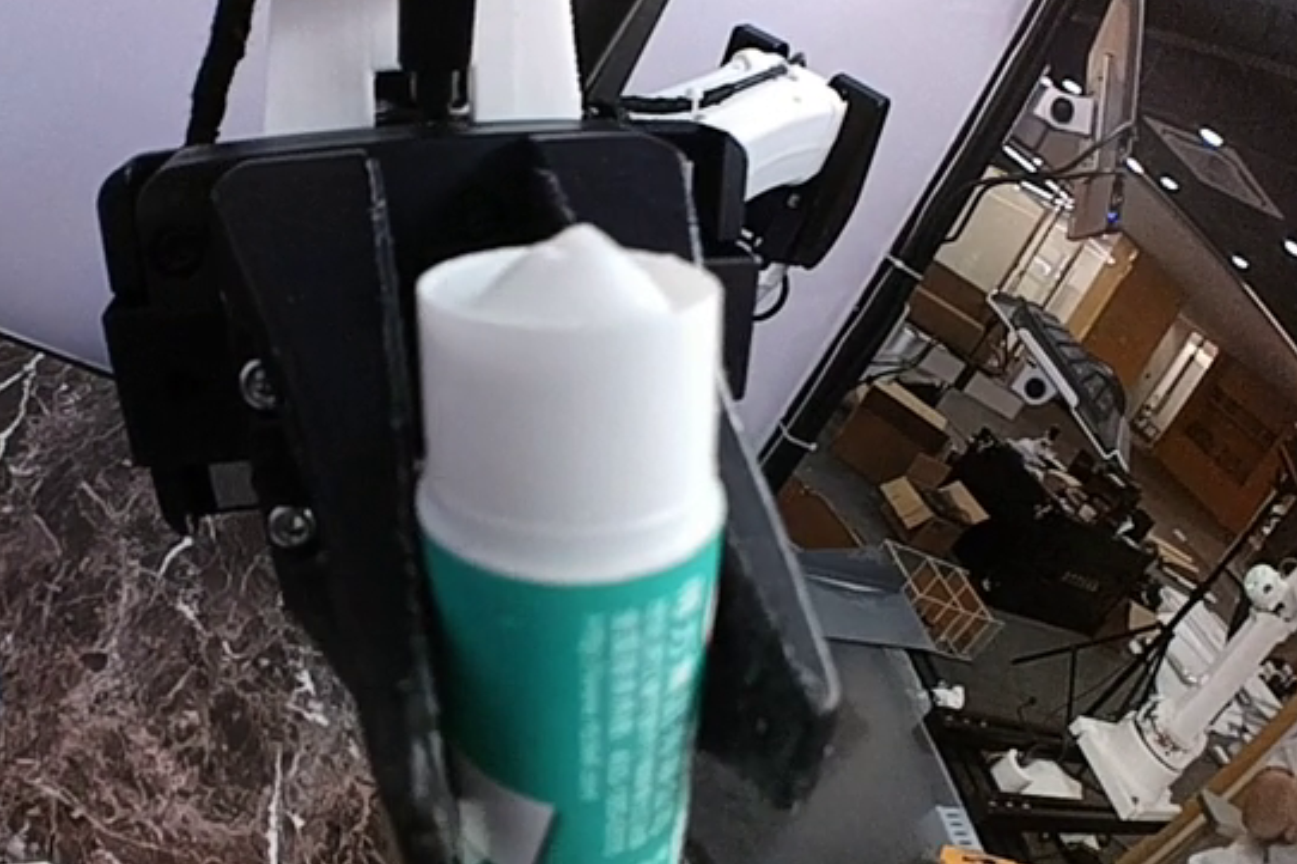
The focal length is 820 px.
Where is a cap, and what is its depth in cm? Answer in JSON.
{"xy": [568, 348], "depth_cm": 4.9}
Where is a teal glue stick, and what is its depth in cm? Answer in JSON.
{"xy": [568, 491], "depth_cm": 5.3}
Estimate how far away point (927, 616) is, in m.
2.661
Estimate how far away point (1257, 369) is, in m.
3.299
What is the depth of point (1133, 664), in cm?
286.7
